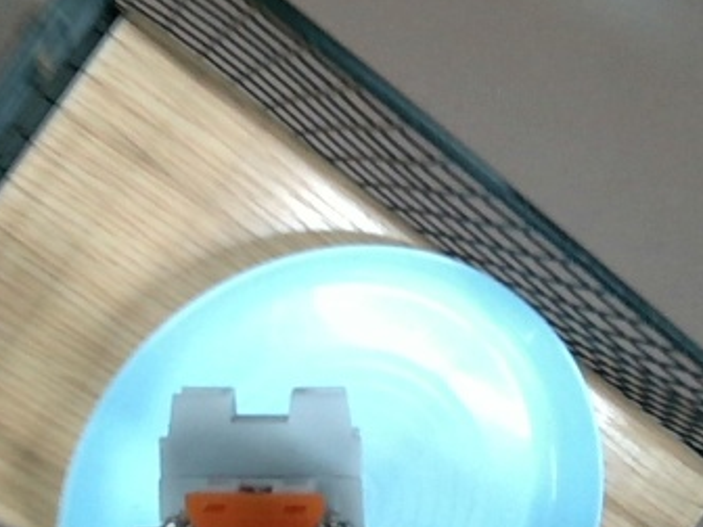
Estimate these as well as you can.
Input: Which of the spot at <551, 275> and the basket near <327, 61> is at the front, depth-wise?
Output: The basket near <327, 61>, I think.
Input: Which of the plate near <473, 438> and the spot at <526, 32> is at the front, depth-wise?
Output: The plate near <473, 438>, I think.
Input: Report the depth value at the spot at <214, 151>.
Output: I'd say 251 mm.
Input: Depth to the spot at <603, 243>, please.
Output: 485 mm or so.
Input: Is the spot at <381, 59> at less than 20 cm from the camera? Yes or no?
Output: No.
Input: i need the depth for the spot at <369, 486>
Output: The spot at <369, 486> sits about 275 mm away.
